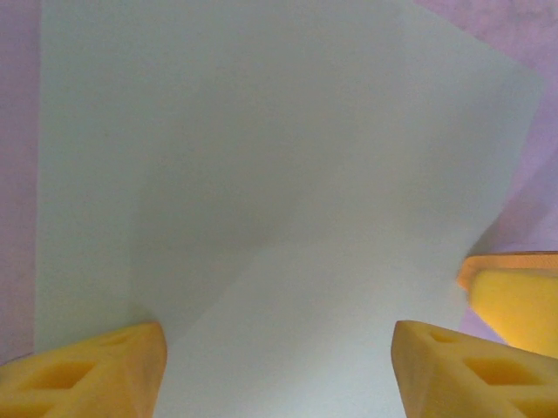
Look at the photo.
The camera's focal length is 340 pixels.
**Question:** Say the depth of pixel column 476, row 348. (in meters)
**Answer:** 0.073 meters

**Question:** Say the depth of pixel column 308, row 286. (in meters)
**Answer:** 0.118 meters

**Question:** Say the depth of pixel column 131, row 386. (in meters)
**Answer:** 0.074 meters

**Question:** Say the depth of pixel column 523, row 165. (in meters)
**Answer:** 0.174 meters

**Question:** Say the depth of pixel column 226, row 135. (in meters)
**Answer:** 0.086 meters

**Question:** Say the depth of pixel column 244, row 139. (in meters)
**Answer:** 0.089 meters

